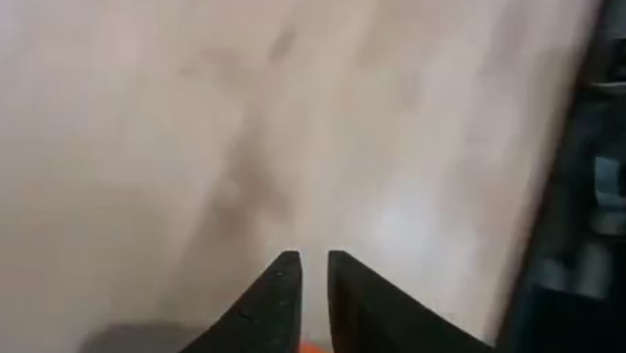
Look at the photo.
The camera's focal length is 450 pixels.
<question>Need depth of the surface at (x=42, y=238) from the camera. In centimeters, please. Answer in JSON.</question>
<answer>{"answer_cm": 16.4}</answer>
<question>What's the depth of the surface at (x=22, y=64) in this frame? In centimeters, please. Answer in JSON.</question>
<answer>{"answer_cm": 16.0}</answer>
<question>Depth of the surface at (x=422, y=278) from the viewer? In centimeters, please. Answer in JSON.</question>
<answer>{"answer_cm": 29.2}</answer>
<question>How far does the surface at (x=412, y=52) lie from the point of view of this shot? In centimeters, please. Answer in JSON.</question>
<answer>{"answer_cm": 28.0}</answer>
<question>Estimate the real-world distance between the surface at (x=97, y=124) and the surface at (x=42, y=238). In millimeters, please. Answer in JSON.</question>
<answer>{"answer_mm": 50}</answer>
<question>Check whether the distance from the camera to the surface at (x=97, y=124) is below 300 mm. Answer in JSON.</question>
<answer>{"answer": true}</answer>
